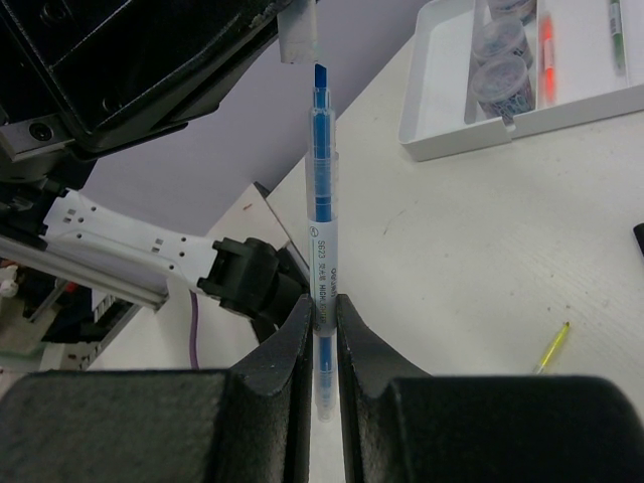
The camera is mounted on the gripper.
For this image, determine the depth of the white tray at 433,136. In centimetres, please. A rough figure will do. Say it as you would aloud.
forty-eight centimetres
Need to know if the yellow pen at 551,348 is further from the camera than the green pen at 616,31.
nope
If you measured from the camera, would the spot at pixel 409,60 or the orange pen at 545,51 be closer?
the orange pen at 545,51
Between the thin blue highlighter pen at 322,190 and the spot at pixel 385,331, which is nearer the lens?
the thin blue highlighter pen at 322,190
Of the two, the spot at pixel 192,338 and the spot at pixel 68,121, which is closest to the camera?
the spot at pixel 68,121
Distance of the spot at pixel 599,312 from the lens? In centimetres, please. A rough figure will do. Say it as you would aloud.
thirty-four centimetres
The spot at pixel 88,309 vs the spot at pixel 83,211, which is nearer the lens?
the spot at pixel 83,211
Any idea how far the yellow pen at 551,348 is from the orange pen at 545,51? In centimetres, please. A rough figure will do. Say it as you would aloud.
thirty-five centimetres
